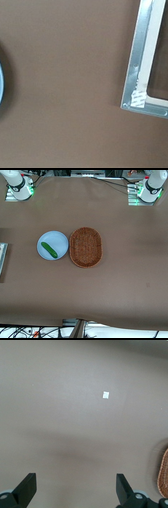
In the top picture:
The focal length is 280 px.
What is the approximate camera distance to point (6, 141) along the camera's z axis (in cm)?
61.8

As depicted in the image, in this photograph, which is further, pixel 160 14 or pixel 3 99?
pixel 3 99

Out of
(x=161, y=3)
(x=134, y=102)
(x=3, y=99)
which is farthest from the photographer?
(x=3, y=99)

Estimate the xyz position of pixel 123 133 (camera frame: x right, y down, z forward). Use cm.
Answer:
(8.0, 10.0, 56.2)

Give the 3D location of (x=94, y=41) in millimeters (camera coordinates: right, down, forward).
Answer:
(20, -78, 524)

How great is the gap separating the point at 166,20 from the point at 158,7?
4.4 cm

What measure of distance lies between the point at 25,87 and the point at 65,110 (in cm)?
8.8

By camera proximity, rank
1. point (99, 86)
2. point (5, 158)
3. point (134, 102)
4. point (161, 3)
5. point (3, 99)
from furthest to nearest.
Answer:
point (5, 158)
point (3, 99)
point (99, 86)
point (134, 102)
point (161, 3)

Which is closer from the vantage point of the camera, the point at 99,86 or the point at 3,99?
the point at 99,86

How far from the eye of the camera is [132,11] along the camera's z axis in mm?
495

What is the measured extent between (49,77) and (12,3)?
0.15 meters

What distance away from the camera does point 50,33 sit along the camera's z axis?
535mm

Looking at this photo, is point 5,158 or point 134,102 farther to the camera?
point 5,158

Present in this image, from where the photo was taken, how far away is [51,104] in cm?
57.5

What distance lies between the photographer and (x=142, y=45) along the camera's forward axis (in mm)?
478

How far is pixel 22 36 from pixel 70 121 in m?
0.18

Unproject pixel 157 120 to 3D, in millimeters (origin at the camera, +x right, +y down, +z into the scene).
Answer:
(145, 72, 541)

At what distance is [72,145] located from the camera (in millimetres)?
592

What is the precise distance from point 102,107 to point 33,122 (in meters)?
0.15

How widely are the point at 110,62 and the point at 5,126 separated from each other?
25.4 centimetres

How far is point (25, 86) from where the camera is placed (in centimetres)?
57.5

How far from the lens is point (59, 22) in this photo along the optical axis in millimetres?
525

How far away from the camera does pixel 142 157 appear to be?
0.57m
